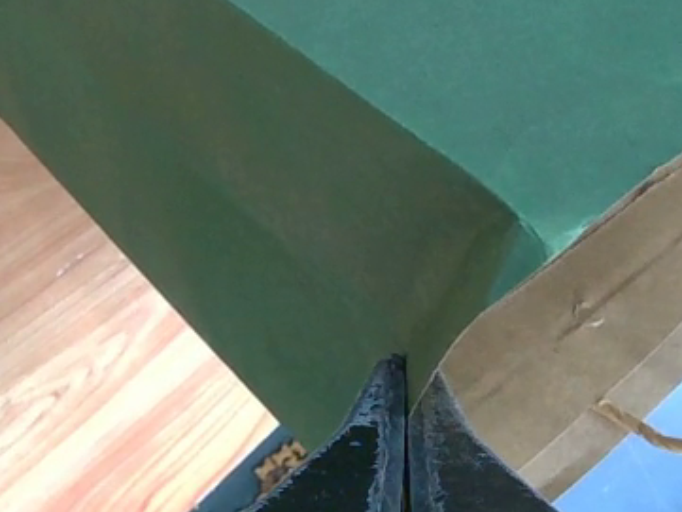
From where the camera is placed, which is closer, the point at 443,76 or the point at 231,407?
the point at 443,76

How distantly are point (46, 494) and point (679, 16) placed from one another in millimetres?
306

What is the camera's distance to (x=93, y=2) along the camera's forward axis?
0.160m

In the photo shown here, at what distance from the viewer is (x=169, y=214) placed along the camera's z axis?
0.192 metres

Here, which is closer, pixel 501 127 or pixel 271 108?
pixel 501 127

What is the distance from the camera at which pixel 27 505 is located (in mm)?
333

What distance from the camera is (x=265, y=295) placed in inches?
6.72

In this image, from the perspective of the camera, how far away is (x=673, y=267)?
24.8 cm

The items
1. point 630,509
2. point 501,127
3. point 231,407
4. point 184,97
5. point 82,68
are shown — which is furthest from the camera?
point 630,509

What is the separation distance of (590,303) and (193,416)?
0.195 metres

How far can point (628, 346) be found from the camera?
0.236m

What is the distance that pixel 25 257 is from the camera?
327 millimetres

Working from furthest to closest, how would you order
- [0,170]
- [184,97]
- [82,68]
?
[0,170] > [82,68] > [184,97]

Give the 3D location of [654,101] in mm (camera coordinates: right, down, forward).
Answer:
(42, -21, 107)

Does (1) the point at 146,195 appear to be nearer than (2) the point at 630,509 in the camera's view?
Yes

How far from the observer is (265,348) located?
0.187 metres

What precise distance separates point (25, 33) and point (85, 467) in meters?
0.198

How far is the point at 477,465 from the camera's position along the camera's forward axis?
0.306 ft

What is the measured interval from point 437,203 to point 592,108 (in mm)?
24

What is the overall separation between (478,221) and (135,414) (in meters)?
0.279

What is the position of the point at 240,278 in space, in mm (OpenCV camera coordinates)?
(-21, 5, 178)

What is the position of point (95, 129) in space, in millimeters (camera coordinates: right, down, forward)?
(-59, -30, 203)

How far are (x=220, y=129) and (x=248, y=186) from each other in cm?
1.1
